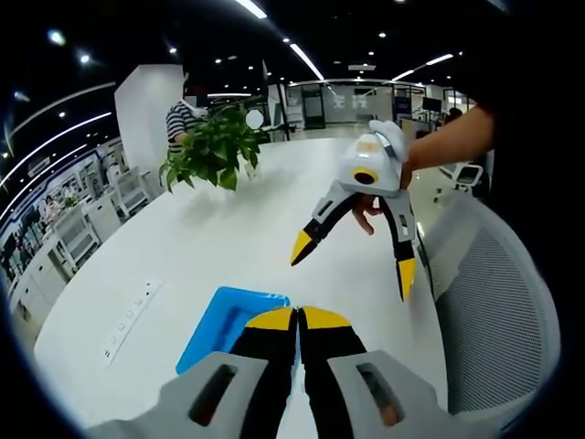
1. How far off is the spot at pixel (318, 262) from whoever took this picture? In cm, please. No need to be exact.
38 cm or so.
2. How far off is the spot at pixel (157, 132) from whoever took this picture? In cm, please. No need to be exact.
223 cm or so.
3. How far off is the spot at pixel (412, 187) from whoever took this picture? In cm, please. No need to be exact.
232 cm or so.
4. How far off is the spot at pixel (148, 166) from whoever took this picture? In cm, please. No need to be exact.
223 cm or so.
